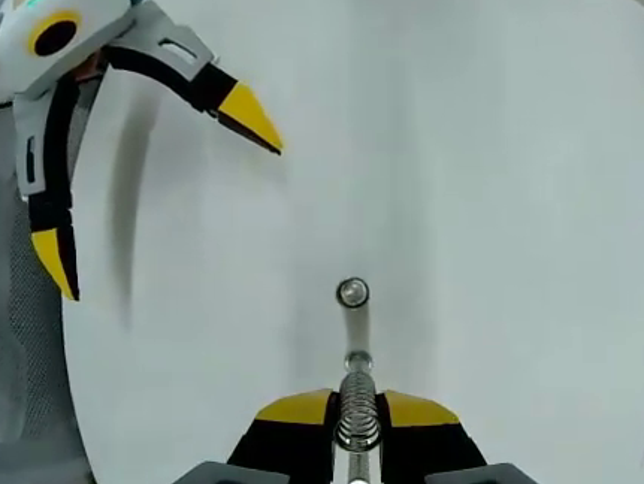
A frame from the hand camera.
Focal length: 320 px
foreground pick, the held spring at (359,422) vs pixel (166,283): the held spring at (359,422)
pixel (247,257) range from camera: 20.5 cm
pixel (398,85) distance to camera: 21.8 cm
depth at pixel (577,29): 22.1 cm
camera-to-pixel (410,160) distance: 20.6 cm
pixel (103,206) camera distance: 22.6 cm
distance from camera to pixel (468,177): 20.0 cm
